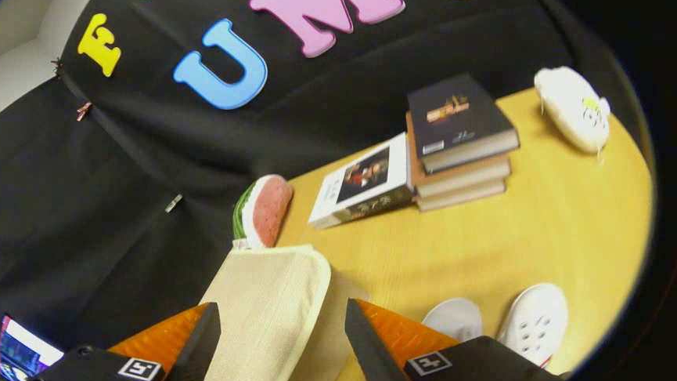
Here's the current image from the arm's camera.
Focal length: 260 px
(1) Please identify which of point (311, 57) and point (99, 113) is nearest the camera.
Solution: point (311, 57)
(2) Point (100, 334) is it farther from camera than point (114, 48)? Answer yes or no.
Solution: no
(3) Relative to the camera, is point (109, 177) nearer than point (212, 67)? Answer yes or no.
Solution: no
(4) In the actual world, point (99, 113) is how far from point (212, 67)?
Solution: 85 cm
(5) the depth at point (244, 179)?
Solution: 104 cm
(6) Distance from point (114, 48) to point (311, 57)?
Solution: 91 cm
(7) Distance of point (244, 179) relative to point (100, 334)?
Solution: 105 cm
